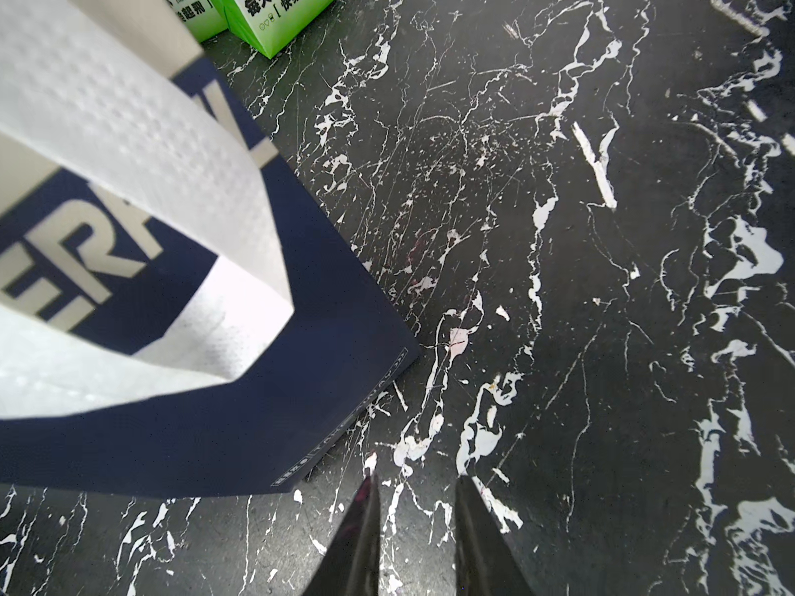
Operator: Hooking the bag at (122, 288) and towing it rightward across the picture would take it which way, away from the centre or toward the centre?
Robot: Toward the centre
Operator: If this photo were mirrored left to right, would the part of the bag at (122, 288) end up on the right half?
Robot: Yes
